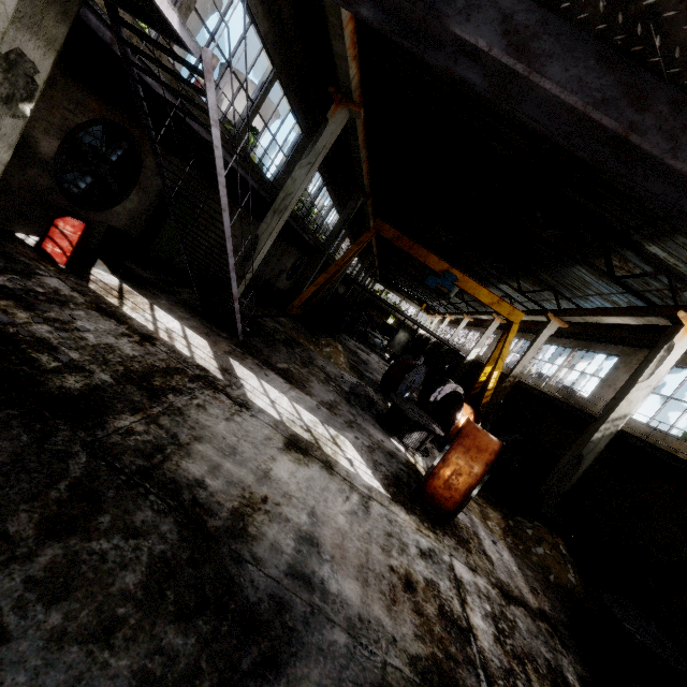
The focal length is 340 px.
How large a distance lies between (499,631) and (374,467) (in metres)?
3.36

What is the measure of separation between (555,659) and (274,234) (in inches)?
466

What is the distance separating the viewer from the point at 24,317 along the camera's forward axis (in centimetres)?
493

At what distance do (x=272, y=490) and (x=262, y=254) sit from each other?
8.59 meters

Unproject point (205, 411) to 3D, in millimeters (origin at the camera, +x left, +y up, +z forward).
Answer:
(2234, -1104, 5562)

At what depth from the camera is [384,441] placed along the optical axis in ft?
31.4

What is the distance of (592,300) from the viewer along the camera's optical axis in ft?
58.7

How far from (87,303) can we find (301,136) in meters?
12.7

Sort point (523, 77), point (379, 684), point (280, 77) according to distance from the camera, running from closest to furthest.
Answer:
point (523, 77)
point (379, 684)
point (280, 77)

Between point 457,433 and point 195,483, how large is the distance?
486cm

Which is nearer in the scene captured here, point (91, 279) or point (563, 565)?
point (91, 279)

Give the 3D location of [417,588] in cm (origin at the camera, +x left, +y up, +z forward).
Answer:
(-103, -342, 479)

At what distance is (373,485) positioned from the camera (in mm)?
6777

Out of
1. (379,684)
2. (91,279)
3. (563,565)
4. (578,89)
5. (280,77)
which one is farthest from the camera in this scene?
(280,77)

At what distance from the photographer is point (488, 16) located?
1147mm

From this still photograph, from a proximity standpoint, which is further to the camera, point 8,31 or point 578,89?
point 8,31

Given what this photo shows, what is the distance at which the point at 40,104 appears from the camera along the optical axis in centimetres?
641

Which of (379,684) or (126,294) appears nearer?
(379,684)

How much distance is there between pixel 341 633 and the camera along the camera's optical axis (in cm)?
347

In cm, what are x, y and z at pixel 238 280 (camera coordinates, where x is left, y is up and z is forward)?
(349, 209, 1145)

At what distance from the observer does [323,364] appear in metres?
13.5

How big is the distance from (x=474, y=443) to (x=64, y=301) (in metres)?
7.96

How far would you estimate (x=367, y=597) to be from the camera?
4.11 m
